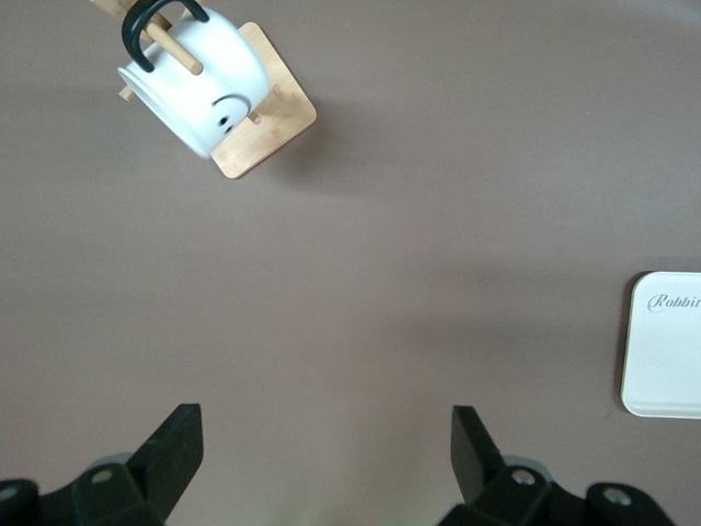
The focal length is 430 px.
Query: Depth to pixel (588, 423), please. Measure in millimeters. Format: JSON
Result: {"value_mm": 649}
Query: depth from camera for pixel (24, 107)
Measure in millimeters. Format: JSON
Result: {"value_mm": 621}
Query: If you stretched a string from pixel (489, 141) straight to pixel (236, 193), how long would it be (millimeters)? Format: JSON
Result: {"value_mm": 373}
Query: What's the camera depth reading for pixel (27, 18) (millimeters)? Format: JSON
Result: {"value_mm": 605}
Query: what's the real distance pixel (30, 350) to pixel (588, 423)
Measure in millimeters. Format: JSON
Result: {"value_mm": 884}
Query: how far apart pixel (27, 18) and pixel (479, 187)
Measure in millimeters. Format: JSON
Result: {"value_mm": 690}
